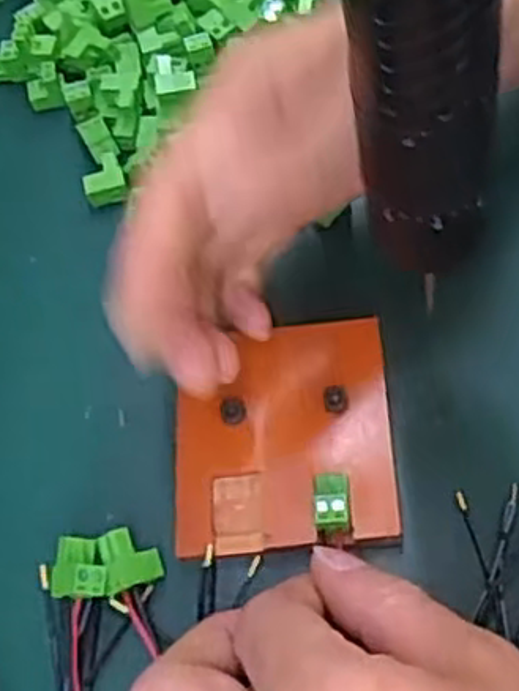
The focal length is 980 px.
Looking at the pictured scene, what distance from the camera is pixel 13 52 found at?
41.3 centimetres

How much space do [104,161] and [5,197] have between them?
4.3cm

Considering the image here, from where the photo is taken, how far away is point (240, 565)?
332 millimetres

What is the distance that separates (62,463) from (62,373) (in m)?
0.034

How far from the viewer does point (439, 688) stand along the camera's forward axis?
0.243 m

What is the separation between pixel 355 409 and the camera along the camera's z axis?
13.38 inches

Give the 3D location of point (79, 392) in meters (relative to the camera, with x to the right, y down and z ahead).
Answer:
(-0.064, 0.016, 0.368)

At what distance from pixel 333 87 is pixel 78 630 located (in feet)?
0.606

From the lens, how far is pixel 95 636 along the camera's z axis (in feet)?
1.070

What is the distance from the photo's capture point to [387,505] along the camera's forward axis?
0.324 metres

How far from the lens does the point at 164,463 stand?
1.138 feet

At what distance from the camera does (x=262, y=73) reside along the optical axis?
274 millimetres

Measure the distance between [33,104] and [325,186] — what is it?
0.189 metres

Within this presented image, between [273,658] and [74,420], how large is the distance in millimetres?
136

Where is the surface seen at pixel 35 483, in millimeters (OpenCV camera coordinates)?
(-76, 46, 356)

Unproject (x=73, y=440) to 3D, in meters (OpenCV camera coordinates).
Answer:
(-0.065, 0.032, 0.360)

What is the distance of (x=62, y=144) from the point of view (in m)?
0.408
